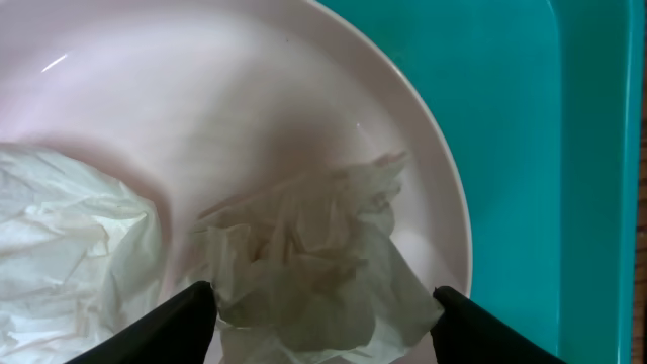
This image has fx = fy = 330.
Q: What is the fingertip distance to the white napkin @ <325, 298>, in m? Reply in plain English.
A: About 0.006 metres from the white napkin @ <325, 298>.
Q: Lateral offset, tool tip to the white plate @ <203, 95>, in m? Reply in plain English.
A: I'd say 0.037 metres left.
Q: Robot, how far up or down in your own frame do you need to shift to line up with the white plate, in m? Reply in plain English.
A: Jog 0.052 metres up.
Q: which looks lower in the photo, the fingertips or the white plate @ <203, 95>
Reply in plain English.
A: The fingertips are lower in the photo.
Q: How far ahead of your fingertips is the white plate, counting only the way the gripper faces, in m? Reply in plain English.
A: Around 0.034 metres to go.
